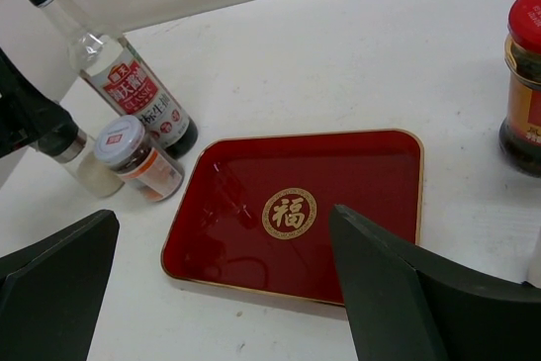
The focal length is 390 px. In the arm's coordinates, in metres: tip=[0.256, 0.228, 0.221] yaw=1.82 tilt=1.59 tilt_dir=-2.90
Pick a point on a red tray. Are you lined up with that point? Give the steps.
Red tray: at (249, 228)
Where the gripper would land, going straight down: (353, 353)
Offset right in the picture ≈ -0.077 m
Offset up in the picture ≈ 0.126 m
Picture right, in the arm's axes = (cos(yaw), sin(yaw)) = (cos(1.82), sin(1.82)) = (-0.247, 0.969)
Picture up, in the arm's axes = (-sin(yaw), cos(yaw)) = (-0.969, -0.247)
Move = offset right · picture right + offset up · picture up = -0.077 · (-0.247, 0.969) + 0.126 · (-0.969, -0.247) = (-0.103, -0.106) m
Target = tip + move = (0.256, 0.228) + (-0.103, -0.106) = (0.153, 0.122) m
Length of the move = √((-0.103)² + (-0.106)²) = 0.148 m
Lined up (within 0.02 m)? 0.148 ≥ 0.02, so no
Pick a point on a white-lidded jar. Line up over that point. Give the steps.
White-lidded jar: at (127, 149)
Where the gripper would land, going straight down: (353, 353)
Offset right in the picture ≈ -0.172 m
Offset up in the picture ≈ 0.197 m
Picture right, in the arm's axes = (cos(yaw), sin(yaw)) = (cos(1.82), sin(1.82)) = (-0.247, 0.969)
Picture up, in the arm's axes = (-sin(yaw), cos(yaw)) = (-0.969, -0.247)
Move = offset right · picture right + offset up · picture up = -0.172 · (-0.247, 0.969) + 0.197 · (-0.969, -0.247) = (-0.148, -0.215) m
Target = tip + move = (0.256, 0.228) + (-0.148, -0.215) = (0.108, 0.013) m
Length of the move = √((-0.148)² + (-0.215)²) = 0.261 m
Lined up before moving (within 0.02 m)? 0.261 ≥ 0.02, so no
